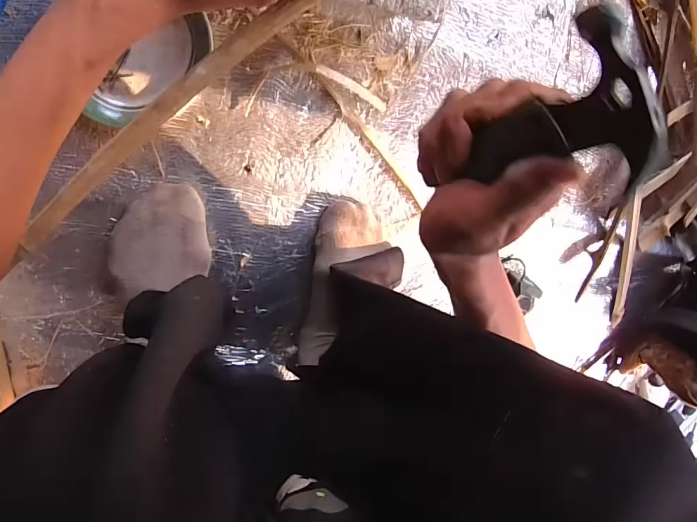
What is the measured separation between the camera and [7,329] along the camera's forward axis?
0.398 meters

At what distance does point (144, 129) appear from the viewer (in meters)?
0.246

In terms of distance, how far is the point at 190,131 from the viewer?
1.122 feet

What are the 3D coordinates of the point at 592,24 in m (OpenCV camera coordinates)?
(0.310, -0.264, 0.401)

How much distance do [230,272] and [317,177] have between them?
132mm

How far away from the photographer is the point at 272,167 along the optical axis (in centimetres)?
38.3

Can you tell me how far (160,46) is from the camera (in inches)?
11.56

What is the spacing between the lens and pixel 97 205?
1.146ft

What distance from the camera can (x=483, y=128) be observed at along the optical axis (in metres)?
0.199

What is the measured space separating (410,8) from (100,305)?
430mm

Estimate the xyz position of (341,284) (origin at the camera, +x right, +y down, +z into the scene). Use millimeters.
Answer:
(-6, 21, 390)

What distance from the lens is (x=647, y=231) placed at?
61.1 centimetres

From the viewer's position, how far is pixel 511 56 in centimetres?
38.9

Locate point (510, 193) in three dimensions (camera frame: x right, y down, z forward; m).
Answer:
(0.075, -0.028, 0.185)

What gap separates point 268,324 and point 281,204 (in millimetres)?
160

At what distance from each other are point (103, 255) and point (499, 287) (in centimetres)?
36.2
